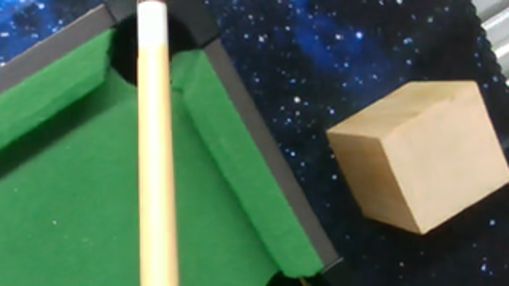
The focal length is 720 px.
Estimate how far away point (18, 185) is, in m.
0.32
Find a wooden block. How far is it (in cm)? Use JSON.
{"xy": [417, 145], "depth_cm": 35.9}
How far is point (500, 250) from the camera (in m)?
0.45
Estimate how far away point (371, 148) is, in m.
0.37
